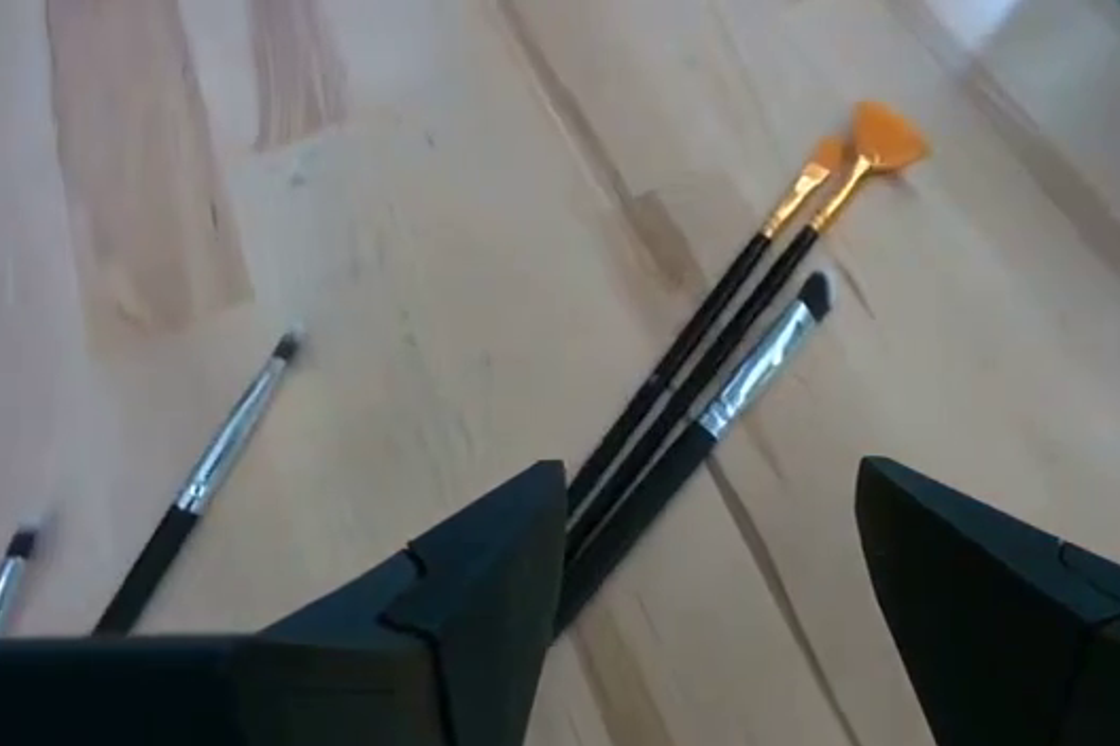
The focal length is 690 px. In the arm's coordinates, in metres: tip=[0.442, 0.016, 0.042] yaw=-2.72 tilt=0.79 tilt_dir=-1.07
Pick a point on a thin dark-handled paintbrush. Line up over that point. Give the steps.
Thin dark-handled paintbrush: pixel (607, 547)
Where the gripper would land: (728, 550)
Gap right in the image ≈ -0.026 m
Gap up in the image ≈ 0.001 m
Image right, in the arm's axes = (cos(yaw), sin(yaw)) = (cos(-2.72), sin(-2.72)) = (-0.912, -0.409)
Image up, in the arm's axes = (-sin(yaw), cos(yaw)) = (0.409, -0.912)
Move = gap right × image right + gap up × image up = -0.026 × (-0.912, -0.409) + 0.001 × (0.409, -0.912) = (0.024, 0.010) m
New position = tip + move = (0.442, 0.016) + (0.024, 0.010) = (0.466, 0.026) m
Distance to move = √(0.024² + 0.010²) = 0.026 m
Already lined up (within 0.02 m)? 0.026 ≥ 0.02, so no
